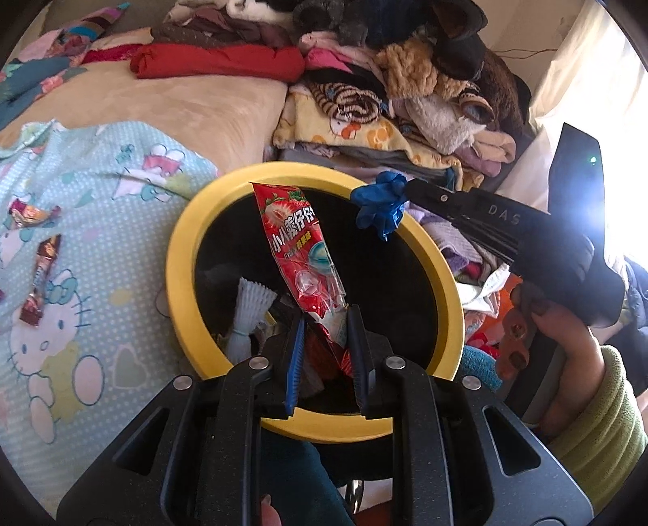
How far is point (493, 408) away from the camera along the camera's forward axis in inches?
2.02

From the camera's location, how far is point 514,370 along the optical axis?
11.4 centimetres

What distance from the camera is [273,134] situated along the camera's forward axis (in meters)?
0.702

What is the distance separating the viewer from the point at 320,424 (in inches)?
4.63

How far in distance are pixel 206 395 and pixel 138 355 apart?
0.114m

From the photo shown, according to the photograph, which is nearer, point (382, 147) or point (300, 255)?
point (300, 255)

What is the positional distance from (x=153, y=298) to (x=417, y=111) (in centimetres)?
80.7

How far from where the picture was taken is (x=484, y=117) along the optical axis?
1.898 feet

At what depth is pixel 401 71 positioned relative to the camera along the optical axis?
543 millimetres

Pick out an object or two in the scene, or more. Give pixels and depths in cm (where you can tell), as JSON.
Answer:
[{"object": "red strawberry candy wrapper", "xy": [300, 251], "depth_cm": 11.9}, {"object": "bin", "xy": [391, 297]}, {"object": "Hello Kitty sheet", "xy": [101, 283]}]

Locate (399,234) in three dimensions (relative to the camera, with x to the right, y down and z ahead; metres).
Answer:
(0.091, -0.028, 0.293)

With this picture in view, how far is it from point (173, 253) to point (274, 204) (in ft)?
0.268

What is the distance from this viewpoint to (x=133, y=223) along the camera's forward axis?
174 millimetres

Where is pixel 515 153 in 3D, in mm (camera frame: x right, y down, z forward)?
(730, -395, 680)

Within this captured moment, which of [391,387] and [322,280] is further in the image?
[322,280]

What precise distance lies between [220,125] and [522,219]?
416 millimetres

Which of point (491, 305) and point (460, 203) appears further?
point (491, 305)

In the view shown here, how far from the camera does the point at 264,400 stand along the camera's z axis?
66 millimetres
